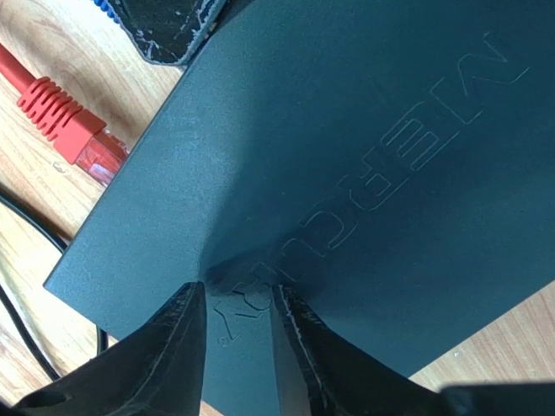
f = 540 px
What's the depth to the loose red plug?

14.8 cm

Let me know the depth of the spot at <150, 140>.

13.6 cm

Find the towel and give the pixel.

I'd need a view that shows the towel, and this one doesn't.

